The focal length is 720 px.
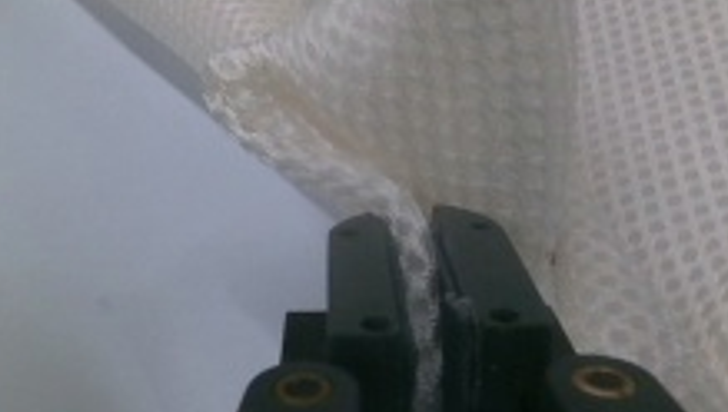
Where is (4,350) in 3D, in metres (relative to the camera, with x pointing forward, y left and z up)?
(0.185, 0.094, -0.038)

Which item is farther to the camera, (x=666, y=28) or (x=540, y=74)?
(x=666, y=28)

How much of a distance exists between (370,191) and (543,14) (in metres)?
0.038

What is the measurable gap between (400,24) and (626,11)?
97 mm

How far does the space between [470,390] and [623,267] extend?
0.061 metres

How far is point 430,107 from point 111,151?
133 millimetres

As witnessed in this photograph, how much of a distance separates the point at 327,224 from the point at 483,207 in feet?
0.185

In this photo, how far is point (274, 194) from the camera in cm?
18.8

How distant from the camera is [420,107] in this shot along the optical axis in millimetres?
121

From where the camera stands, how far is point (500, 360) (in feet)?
0.252

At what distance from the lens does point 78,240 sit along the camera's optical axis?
202 mm

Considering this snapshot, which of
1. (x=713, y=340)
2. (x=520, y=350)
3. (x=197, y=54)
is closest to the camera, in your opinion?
(x=520, y=350)

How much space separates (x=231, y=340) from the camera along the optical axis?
165mm

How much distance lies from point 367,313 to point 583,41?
12.9 centimetres

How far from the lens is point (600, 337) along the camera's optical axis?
0.376 ft

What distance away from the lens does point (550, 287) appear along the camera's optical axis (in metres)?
0.126

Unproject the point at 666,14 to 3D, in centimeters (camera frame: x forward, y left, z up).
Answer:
(18.0, -7.4, 4.7)

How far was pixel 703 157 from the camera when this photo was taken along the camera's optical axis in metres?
0.146

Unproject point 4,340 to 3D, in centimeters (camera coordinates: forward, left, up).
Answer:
(18.7, 9.5, -3.6)

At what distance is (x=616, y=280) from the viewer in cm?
12.5

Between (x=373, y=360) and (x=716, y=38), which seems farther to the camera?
(x=716, y=38)

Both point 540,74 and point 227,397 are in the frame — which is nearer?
point 540,74

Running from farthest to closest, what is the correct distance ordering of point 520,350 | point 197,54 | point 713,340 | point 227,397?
point 197,54 > point 227,397 > point 713,340 > point 520,350
